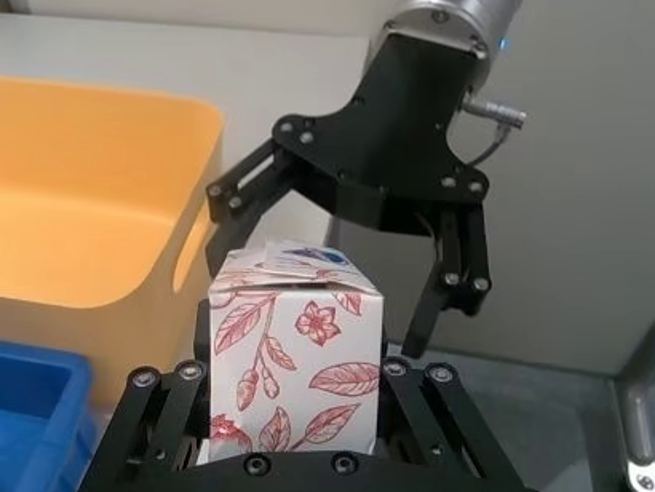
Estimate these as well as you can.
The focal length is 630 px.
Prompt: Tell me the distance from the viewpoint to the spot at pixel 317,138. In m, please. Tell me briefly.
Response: I'd say 0.244 metres.

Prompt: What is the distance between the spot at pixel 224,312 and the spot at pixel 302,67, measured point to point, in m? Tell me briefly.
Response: I get 0.611 metres.

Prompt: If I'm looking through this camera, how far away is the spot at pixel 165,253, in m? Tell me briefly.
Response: It's 0.342 metres away.

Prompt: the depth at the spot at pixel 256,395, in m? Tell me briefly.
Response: I'd say 0.141 metres.

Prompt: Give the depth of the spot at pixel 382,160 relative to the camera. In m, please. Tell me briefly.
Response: 0.241 metres, roughly.

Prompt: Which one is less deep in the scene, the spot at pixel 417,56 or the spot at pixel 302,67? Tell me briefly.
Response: The spot at pixel 417,56 is the nearer one.

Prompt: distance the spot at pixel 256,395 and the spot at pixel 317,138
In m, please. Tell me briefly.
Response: Around 0.129 metres, point to point.

